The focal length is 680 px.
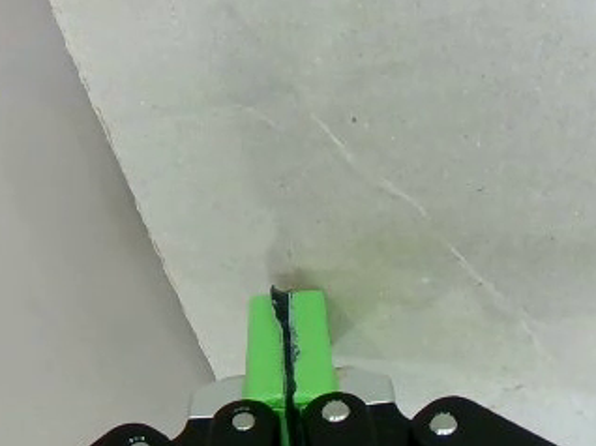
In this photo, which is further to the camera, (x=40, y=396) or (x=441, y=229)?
(x=40, y=396)

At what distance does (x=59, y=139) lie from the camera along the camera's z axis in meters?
0.204

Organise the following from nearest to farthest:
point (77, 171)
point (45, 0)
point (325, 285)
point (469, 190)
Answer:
point (469, 190), point (325, 285), point (45, 0), point (77, 171)

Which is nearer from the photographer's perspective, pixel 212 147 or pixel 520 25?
pixel 520 25

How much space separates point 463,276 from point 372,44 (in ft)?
0.169

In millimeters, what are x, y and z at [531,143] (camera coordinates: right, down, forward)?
(42, -13, 117)

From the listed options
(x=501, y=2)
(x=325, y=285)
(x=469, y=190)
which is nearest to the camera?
(x=501, y=2)

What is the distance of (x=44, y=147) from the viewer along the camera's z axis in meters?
0.205

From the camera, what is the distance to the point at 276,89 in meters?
0.131

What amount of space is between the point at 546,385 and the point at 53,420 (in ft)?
0.642

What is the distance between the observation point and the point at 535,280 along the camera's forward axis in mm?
132

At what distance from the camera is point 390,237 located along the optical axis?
139 millimetres

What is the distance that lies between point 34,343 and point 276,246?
0.440 feet

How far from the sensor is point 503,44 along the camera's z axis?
10.9cm

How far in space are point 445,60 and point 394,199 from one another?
3.1 centimetres

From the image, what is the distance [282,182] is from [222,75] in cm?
2.6

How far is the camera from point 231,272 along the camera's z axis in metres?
0.162

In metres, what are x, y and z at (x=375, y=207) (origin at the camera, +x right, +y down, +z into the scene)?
(0.016, -0.003, 0.137)

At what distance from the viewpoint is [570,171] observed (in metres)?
0.116

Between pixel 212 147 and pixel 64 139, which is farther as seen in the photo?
pixel 64 139

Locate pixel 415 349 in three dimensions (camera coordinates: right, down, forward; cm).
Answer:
(2.7, 2.9, 15.3)

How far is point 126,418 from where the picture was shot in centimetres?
25.7
